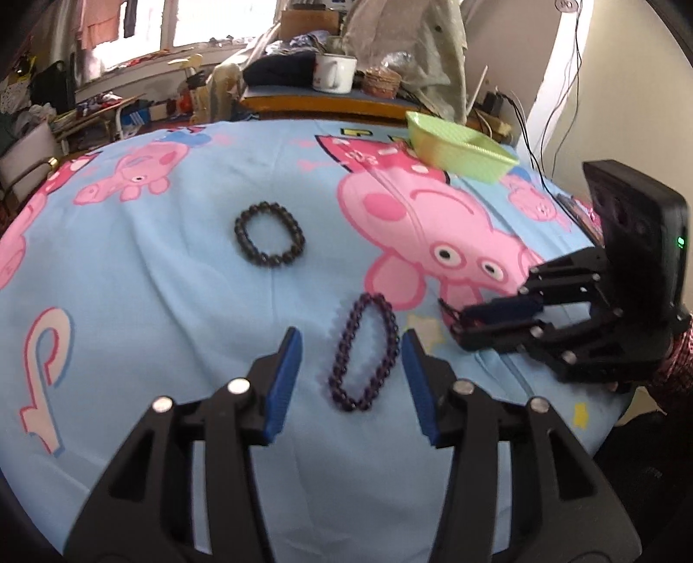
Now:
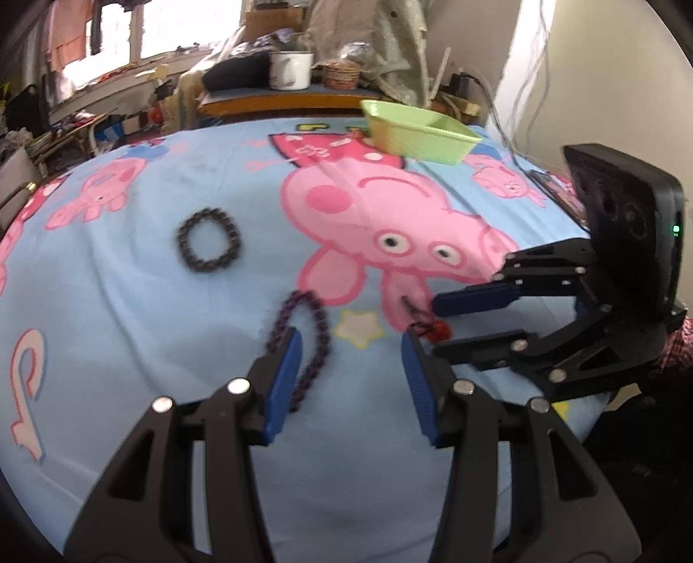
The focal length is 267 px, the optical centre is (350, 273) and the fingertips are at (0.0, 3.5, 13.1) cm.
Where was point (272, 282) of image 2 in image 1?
[338, 283]
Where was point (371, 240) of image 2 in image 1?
[427, 250]
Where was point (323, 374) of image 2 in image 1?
[393, 374]
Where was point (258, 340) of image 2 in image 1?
[329, 339]
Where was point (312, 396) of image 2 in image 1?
[382, 395]
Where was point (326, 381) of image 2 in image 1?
[395, 381]
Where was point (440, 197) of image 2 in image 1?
[483, 215]
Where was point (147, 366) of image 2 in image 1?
[202, 357]
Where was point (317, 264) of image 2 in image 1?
[381, 269]
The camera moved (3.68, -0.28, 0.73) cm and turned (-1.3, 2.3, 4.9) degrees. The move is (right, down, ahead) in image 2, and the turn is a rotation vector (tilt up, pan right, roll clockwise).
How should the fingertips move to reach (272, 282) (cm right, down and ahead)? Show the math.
In image 1: (338, 283)
Lens distortion: small
Without the rotation = (338, 283) rotated by (1.3, -2.3, -4.9) degrees = (328, 278)
Parallax in x = 328 - 272 = 56 px
Pixels from centre = 328 - 350 = -22 px
Depth = (focal length × move right - pixels from centre × move ahead) / parallax = (267 × 3.68 - (-22) × 0.73) / 56 = (982.56 - (-16.06)) / 56 = 998.62 / 56 = 17.8 cm
Right of the camera ≈ -5.4 cm
Down from the camera ≈ 0.6 cm
From the fingertips = (right, down, depth) - fingertips = (-5.4, 0.6, 17.8) - (0.0, 3.5, 13.1) = (-5.4, -2.9, 4.7) cm
Would the fingertips close on that exact spot? no
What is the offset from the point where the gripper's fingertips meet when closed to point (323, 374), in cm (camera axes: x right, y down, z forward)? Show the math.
In image 1: (393, 374)
Lens distortion: small
Without the rotation = (393, 374) rotated by (1.3, -2.3, -4.9) degrees = (390, 363)
Parallax in x = 390 - 323 = 67 px
Pixels from centre = 390 - 350 = 40 px
Depth = (focal length × move right - pixels from centre × move ahead) / parallax = (267 × 3.68 - 40 × 0.73) / 67 = (982.56 - 29.2) / 67 = 953.36 / 67 = 14.2 cm
Right of the camera ≈ -1.5 cm
Down from the camera ≈ 5.7 cm
From the fingertips = (right, down, depth) - fingertips = (-1.5, 5.7, 14.2) - (0.0, 3.5, 13.1) = (-1.5, 2.2, 1.1) cm
Would the fingertips close on that exact spot? no
